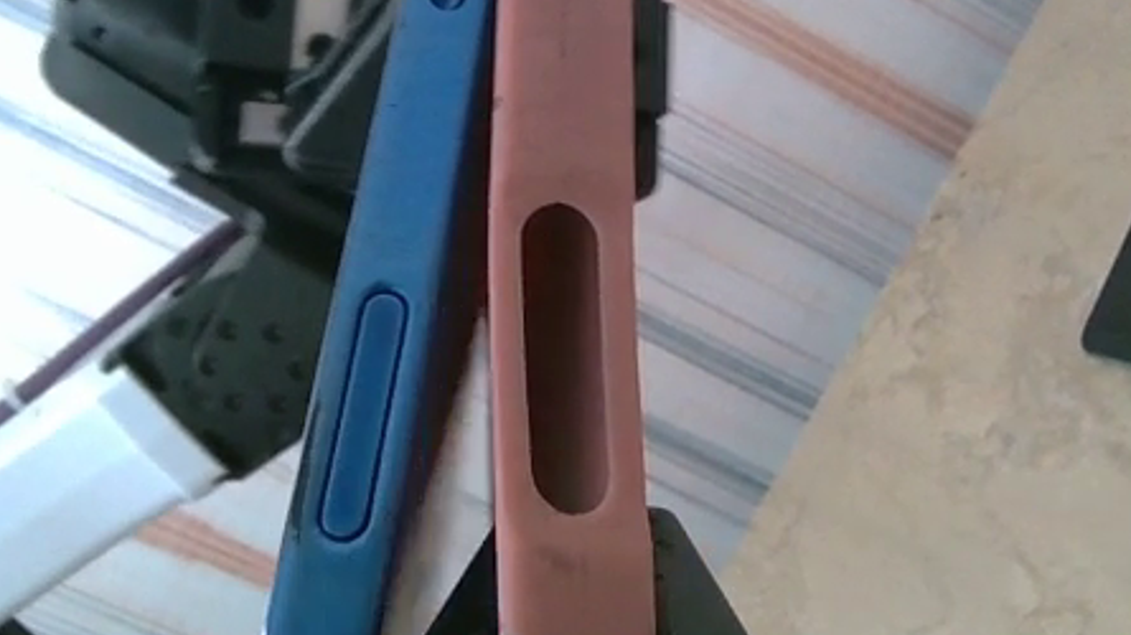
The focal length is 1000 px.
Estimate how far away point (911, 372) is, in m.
0.59
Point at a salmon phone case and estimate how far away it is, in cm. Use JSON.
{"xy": [593, 97], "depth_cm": 7.5}
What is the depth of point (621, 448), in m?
0.07
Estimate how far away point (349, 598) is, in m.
0.08
